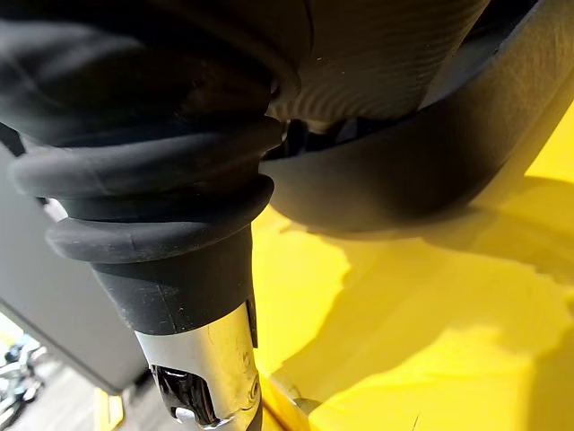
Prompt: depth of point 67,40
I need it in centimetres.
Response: 3.7 cm.

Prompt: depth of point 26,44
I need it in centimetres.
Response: 3.7 cm.

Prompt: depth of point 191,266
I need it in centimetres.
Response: 6.4 cm.

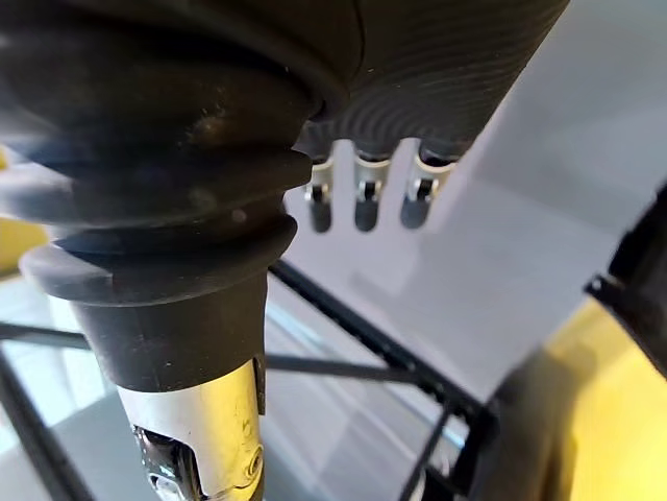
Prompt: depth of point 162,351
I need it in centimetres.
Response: 6.8 cm.

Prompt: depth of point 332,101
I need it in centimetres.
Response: 6.1 cm.

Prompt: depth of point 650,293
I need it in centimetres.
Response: 21.2 cm.

